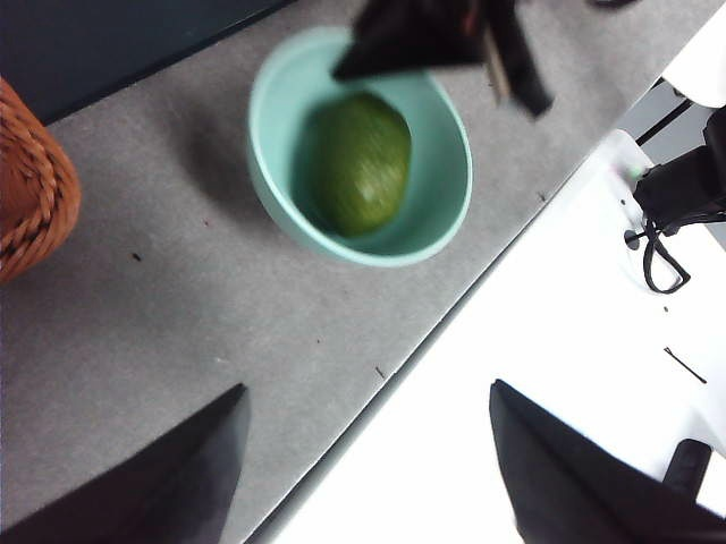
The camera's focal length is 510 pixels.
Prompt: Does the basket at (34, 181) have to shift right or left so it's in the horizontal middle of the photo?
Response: Right.

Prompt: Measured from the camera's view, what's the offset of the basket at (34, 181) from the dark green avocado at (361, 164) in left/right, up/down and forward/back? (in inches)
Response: 5 inches to the left; 1 inch down; 2 inches back.

